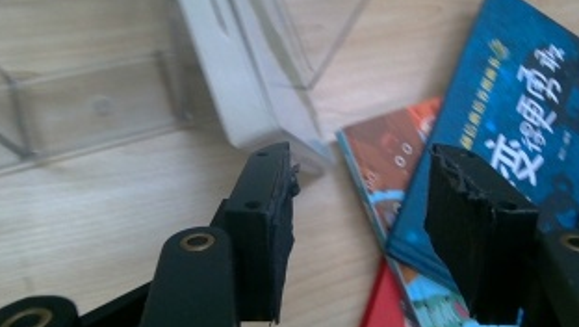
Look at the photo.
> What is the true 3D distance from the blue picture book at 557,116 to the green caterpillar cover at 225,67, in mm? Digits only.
249
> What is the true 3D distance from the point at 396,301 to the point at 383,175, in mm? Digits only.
74
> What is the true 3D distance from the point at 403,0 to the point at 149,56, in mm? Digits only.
186
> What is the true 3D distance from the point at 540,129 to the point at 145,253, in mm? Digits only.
259
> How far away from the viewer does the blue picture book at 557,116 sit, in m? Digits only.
0.264
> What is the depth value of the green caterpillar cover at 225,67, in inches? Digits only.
4.8
